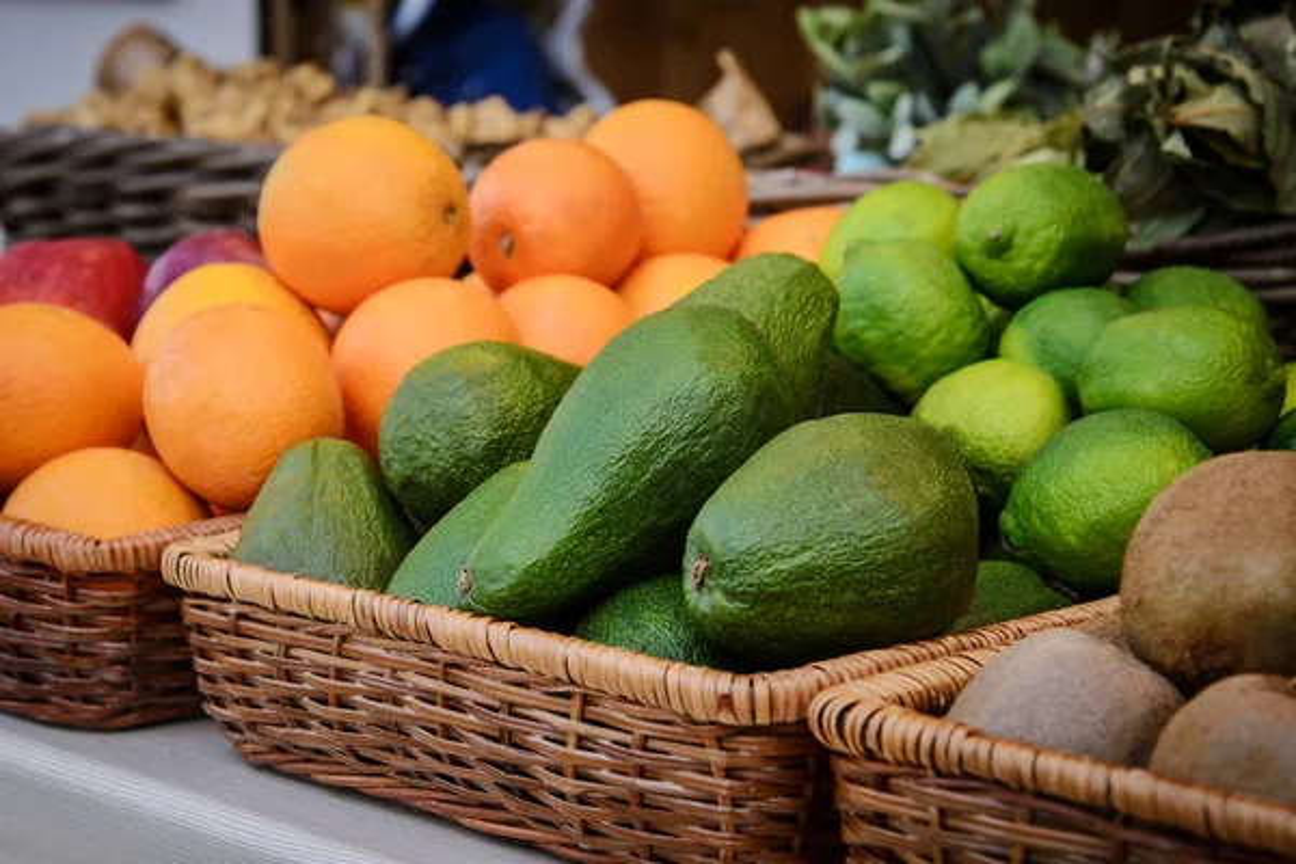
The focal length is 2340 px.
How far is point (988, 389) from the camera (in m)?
0.859
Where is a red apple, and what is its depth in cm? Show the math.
Location: (197, 258)
Edges: (145, 279), (255, 238)
Apparent size = sqrt((255 - 145)^2 + (279 - 238)^2) = 117 px
Real size: about 5.5 cm
Distance from the camera = focal length * real size / apparent size = 2340 * 5.5 / 117 = 110.0 cm
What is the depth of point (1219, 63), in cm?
116.4
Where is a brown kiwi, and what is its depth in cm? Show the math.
Location: (1070, 698)
Edges: (966, 687), (1176, 709)
Apparent size = sqrt((1176 - 966)^2 + (709 - 687)^2) = 211 px
Real size: about 5.9 cm
Distance from the camera = focal length * real size / apparent size = 2340 * 5.9 / 211 = 65.4 cm
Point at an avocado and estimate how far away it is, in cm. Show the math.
Location: (629, 461)
Edges: (487, 612), (754, 327)
Apparent size = sqrt((754 - 487)^2 + (612 - 327)^2) = 391 px
Real size: about 12.4 cm
Distance from the camera = focal length * real size / apparent size = 2340 * 12.4 / 391 = 74.2 cm
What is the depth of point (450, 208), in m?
1.009
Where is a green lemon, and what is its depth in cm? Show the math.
Location: (1094, 495)
Edges: (1027, 564), (1169, 417)
Apparent size = sqrt((1169 - 1027)^2 + (564 - 417)^2) = 204 px
Real size: about 6.9 cm
Distance from the camera = focal length * real size / apparent size = 2340 * 6.9 / 204 = 79.1 cm
